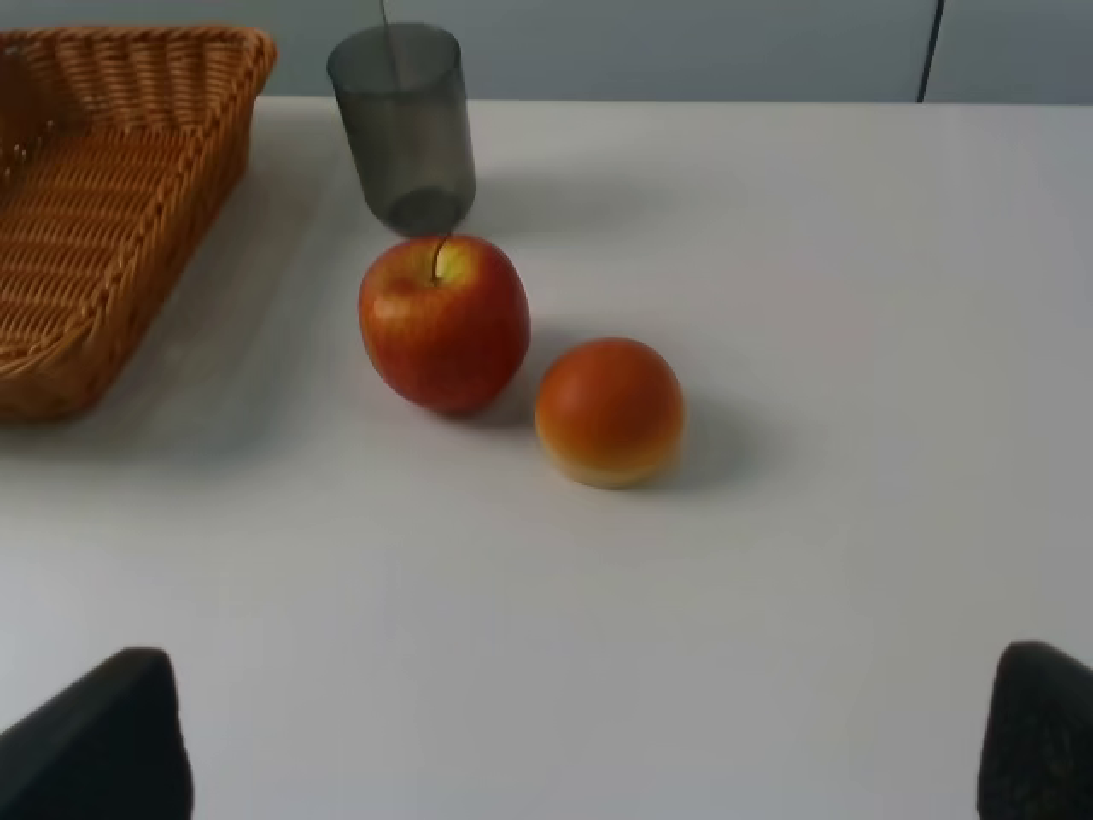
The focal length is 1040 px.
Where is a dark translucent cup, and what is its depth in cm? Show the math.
Location: (403, 123)
Edges: (343, 125), (467, 110)
Apparent span = √((467 − 343)² + (125 − 110)²) = 125 px
Real span ≈ 6.5 cm
Depth = focal length × real span ÷ apparent span = 1040 × 6.5 ÷ 125 = 54.1 cm
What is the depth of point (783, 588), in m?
0.429
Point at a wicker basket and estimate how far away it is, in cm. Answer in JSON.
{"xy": [105, 205], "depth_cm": 61.0}
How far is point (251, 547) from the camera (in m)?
0.457
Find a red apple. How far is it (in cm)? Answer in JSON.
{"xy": [443, 322], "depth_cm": 45.3}
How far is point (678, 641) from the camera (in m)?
0.416
